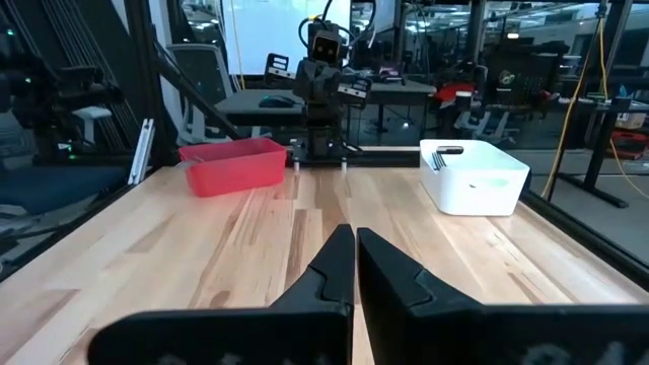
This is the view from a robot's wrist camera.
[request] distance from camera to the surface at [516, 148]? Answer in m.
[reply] 3.77 meters
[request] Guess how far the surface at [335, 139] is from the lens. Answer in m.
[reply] 0.78 meters
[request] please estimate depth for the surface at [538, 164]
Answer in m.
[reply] 3.60 meters
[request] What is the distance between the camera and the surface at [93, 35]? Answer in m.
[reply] 2.39 meters
